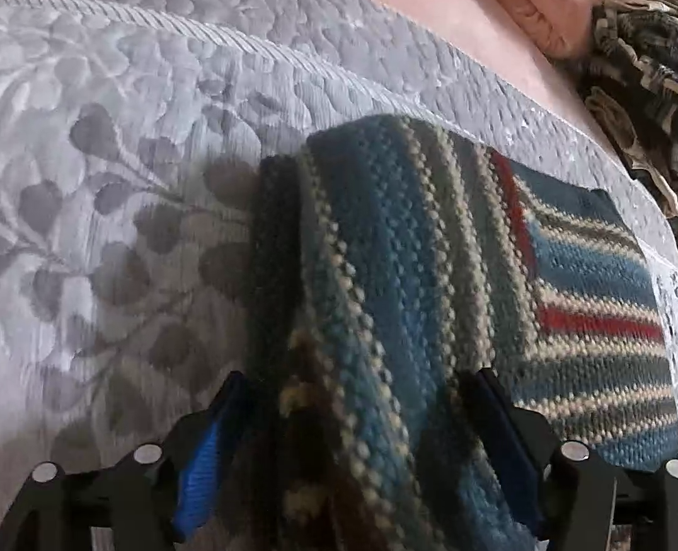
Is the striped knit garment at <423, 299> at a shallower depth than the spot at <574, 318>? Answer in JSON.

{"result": true}

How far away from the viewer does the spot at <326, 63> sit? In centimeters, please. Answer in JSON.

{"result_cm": 21.3}

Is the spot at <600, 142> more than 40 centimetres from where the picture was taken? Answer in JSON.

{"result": true}

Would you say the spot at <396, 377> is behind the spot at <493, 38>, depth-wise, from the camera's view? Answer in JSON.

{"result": false}

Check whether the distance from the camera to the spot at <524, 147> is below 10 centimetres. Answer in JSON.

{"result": false}

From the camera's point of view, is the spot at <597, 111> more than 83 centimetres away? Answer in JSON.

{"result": false}

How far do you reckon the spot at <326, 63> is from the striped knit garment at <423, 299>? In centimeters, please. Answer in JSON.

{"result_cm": 17.7}

